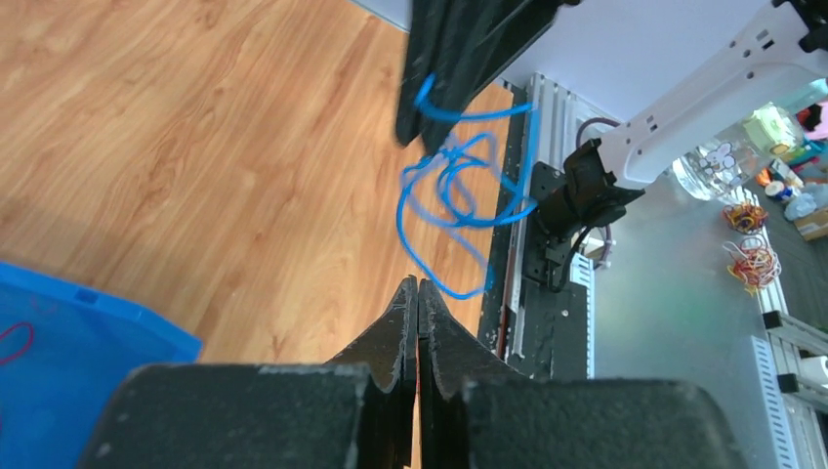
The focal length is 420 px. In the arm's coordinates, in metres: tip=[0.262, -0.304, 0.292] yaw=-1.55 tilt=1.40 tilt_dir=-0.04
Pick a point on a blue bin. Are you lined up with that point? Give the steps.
Blue bin: pixel (102, 336)
Going straight down, the gripper lands at: (304, 395)
Error right in the picture: about -0.157 m
Error up in the picture: about 0.025 m
Picture right, in the arm's axes = (cos(yaw), sin(yaw)) = (cos(-1.55), sin(-1.55)) = (0.021, -1.000)
Picture up, in the arm's axes = (-sin(yaw), cos(yaw)) = (1.000, 0.021)
Move = error right * picture right + error up * picture up = -0.157 * (0.021, -1.000) + 0.025 * (1.000, 0.021) = (0.022, 0.158) m
Target = tip + move = (0.262, -0.304) + (0.022, 0.158) = (0.284, -0.146) m
Length of the move = sqrt(0.022^2 + 0.158^2) = 0.160 m
Lined up (within 0.02 m)? 0.160 >= 0.02, so no
